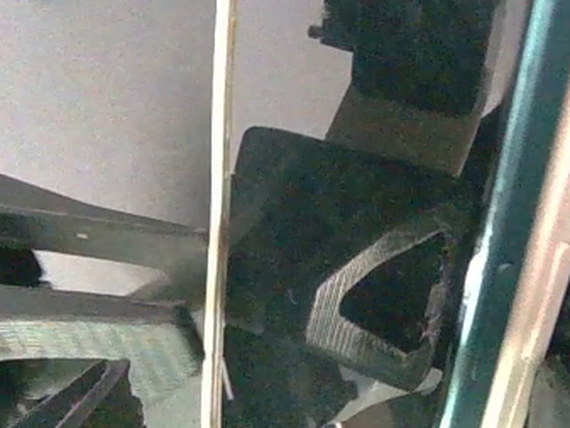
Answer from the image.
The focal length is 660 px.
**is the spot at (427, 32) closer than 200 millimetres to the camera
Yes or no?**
yes

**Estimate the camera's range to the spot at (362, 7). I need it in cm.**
9.9 centimetres

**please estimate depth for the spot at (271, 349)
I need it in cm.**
12.9 centimetres

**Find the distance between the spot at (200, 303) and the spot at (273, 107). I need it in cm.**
5.8 centimetres

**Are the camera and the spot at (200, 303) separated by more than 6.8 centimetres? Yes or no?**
yes

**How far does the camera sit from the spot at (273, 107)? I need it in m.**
0.121 metres

